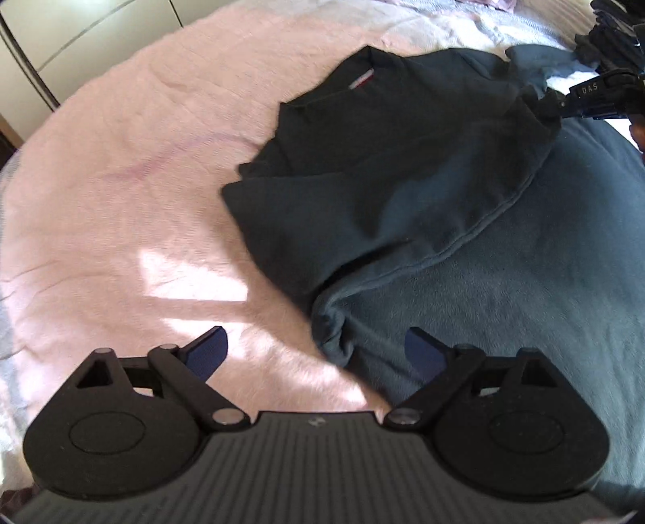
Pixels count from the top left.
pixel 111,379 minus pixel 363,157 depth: -8.4 inches
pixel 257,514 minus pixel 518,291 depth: -5.8 inches
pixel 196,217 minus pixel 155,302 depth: 1.5 inches
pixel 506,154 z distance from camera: 9.7 inches
